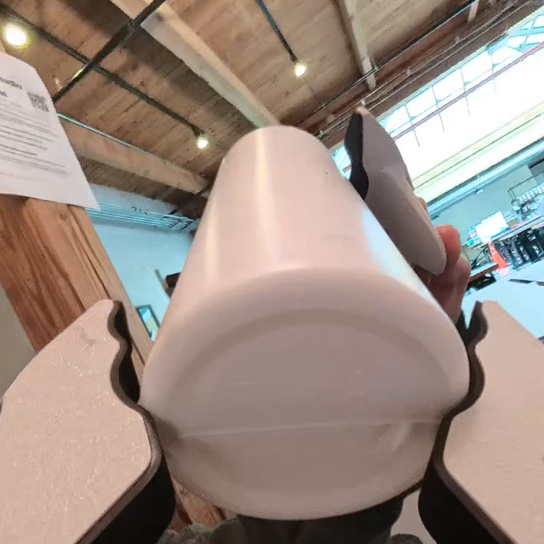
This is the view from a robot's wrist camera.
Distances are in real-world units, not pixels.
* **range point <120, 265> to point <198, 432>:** 4521 millimeters
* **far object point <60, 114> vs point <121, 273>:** point <121, 273>
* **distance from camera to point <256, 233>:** 93 millimeters
